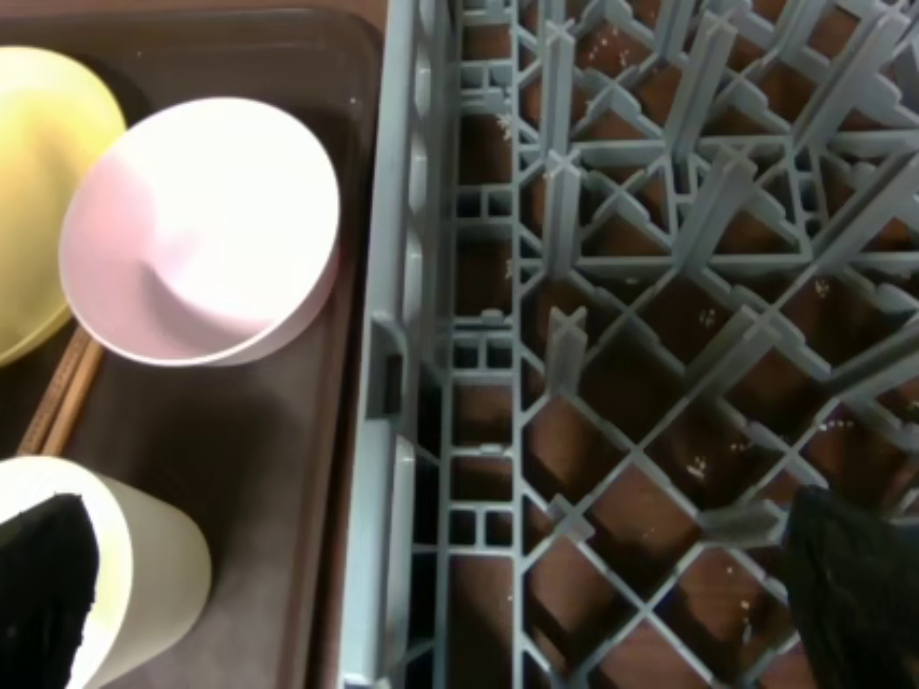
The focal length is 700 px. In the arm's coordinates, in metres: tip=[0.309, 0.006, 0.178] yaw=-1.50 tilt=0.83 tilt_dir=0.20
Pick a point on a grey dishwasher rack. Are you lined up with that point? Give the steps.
Grey dishwasher rack: at (711, 237)
Spot straight below the gripper: (495, 575)
Error right in the image ≈ 0.085 m
Error up in the image ≈ 0.115 m
Image right, in the arm's axes = (cos(yaw), sin(yaw)) = (cos(-1.50), sin(-1.50)) = (0.071, -0.997)
Image up, in the arm's axes = (-sin(yaw), cos(yaw)) = (0.997, 0.071)
Move = error right × image right + error up × image up = 0.085 × (0.071, -0.997) + 0.115 × (0.997, 0.071) = (0.121, -0.077) m
New position = tip + move = (0.309, 0.006) + (0.121, -0.077) = (0.430, -0.071) m
Distance to move = √(0.121² + (-0.077)²) = 0.143 m
Lined up (within 0.02 m)? 0.143 ≥ 0.02, so no
